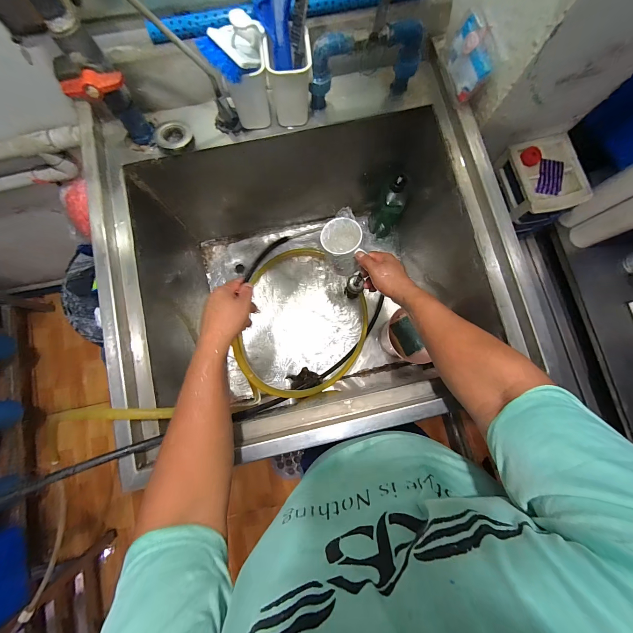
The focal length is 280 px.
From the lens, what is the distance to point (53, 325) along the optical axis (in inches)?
49.91

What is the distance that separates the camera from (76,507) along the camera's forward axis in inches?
44.58

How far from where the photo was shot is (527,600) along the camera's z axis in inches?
5.88

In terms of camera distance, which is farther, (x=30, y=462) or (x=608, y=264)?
(x=30, y=462)

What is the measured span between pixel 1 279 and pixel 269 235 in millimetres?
1172

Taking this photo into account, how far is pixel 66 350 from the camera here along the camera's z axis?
1.264 metres

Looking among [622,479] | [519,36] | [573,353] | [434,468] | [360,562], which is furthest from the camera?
[573,353]

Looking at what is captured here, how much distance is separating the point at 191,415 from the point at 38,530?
1.339 meters

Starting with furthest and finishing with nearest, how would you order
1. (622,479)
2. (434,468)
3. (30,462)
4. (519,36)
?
(30,462) → (519,36) → (434,468) → (622,479)

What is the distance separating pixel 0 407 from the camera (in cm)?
112.0

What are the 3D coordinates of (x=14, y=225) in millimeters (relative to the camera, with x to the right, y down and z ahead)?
(-1201, -363, 1098)

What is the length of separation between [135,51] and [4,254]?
1.153 m

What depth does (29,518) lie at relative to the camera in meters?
1.027

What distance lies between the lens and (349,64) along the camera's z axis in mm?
460

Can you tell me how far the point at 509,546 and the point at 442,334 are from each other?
0.793 ft

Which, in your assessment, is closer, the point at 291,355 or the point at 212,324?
the point at 212,324

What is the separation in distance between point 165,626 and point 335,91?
2.475 feet

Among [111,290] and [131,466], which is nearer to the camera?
[131,466]

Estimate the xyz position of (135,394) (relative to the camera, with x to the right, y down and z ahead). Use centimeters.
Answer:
(-30.1, 13.0, 46.1)

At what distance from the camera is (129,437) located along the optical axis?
0.422 metres

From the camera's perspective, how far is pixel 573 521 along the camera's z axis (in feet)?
0.598

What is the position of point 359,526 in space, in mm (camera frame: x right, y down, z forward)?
(45, 219, 288)

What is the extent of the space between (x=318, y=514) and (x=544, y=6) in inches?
27.83
